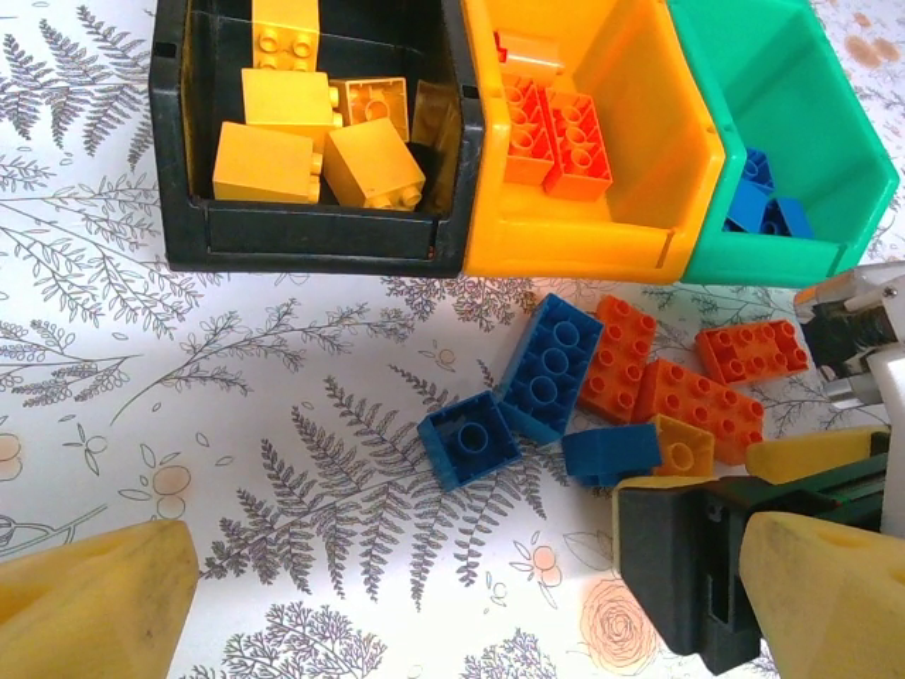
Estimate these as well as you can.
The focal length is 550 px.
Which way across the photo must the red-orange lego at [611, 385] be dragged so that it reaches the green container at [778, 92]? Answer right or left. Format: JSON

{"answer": "right"}

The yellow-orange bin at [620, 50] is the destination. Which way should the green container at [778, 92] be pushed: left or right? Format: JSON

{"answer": "left"}

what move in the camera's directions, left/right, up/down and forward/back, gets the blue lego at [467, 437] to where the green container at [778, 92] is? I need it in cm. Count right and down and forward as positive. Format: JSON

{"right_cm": 20.6, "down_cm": -20.3, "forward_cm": 12.2}

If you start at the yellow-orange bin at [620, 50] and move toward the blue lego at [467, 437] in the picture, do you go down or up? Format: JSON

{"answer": "down"}

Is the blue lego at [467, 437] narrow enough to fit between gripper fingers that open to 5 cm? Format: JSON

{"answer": true}

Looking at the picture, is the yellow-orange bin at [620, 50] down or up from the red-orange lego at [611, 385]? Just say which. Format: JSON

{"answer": "up"}

